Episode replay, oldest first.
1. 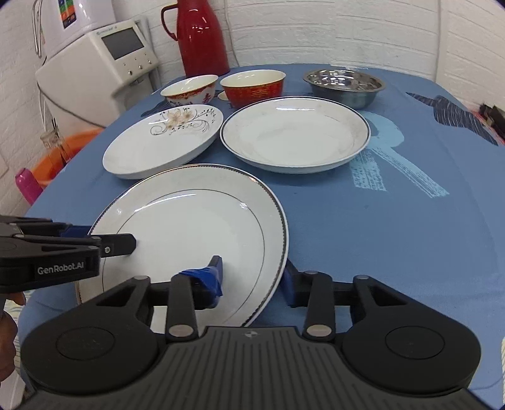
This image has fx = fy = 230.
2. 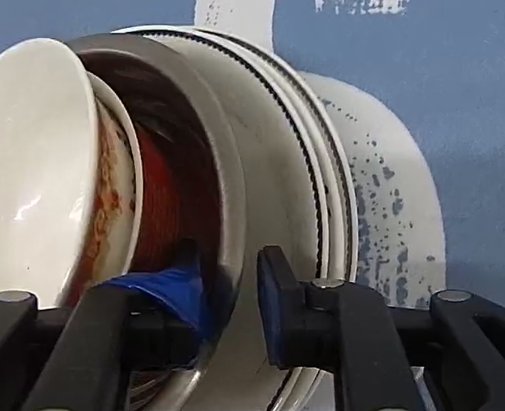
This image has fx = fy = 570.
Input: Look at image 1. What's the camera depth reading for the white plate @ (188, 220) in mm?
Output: 183
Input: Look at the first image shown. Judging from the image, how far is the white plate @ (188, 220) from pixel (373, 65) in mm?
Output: 718
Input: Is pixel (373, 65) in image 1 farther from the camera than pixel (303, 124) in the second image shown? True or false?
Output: true
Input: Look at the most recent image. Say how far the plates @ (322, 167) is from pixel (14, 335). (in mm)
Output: 92
